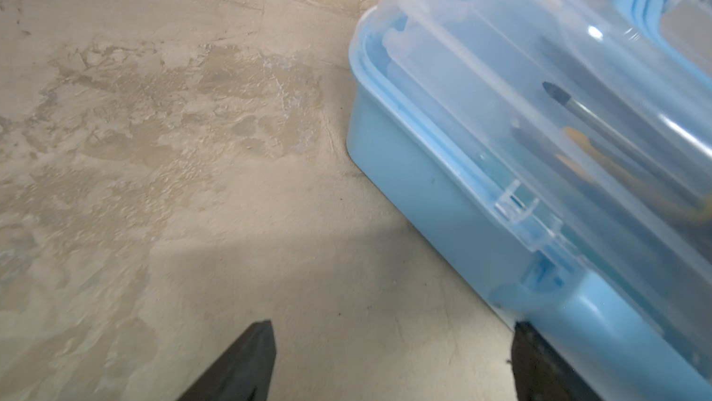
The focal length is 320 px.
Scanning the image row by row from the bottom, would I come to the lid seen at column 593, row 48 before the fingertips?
No

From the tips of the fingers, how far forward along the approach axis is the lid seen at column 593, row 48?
Roughly 2.8cm

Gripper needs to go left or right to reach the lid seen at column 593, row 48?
Right

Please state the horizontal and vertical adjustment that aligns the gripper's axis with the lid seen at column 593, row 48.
Right: 5.6cm, up: 7.5cm

